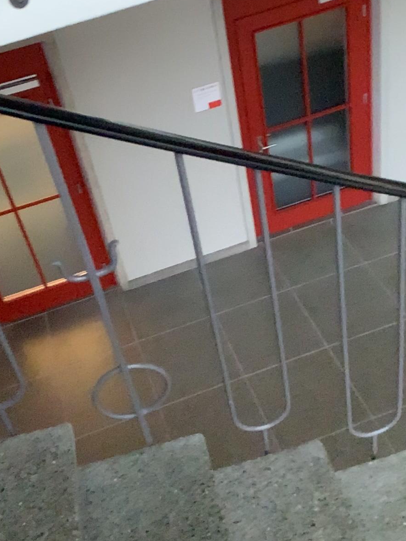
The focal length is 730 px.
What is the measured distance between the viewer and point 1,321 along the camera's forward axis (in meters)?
1.45

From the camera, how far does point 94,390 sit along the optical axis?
1.64 metres

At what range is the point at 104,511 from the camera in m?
1.67

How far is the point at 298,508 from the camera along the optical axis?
1781 mm

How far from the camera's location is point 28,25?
1.70 meters

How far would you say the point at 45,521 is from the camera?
1.49 meters

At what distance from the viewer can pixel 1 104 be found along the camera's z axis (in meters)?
1.15

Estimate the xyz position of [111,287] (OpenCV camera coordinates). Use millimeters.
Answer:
(-184, 33, 1469)

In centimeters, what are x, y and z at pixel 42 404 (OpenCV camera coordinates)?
(-36, 30, 164)

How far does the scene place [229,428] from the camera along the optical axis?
185cm

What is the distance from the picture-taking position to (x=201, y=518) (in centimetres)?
162
